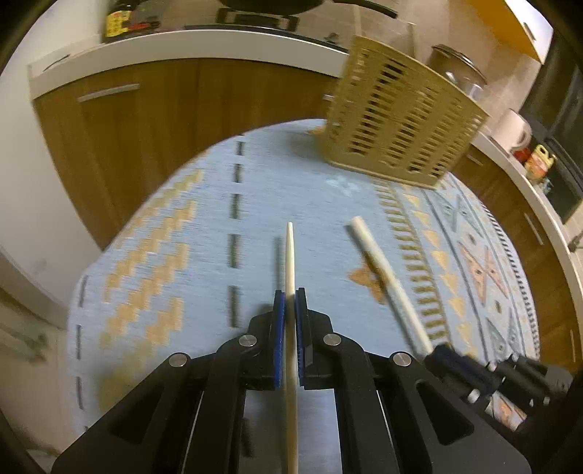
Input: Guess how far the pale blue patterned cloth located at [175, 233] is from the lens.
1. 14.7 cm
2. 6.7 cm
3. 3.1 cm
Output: 1
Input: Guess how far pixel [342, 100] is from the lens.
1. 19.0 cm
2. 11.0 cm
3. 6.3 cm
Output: 1
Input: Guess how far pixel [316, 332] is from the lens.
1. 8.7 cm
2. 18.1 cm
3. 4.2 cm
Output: 1
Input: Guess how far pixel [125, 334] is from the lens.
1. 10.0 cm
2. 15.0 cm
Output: 1
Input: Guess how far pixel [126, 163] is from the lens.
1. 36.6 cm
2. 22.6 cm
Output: 1
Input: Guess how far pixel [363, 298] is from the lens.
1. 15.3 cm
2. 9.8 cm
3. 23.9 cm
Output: 1
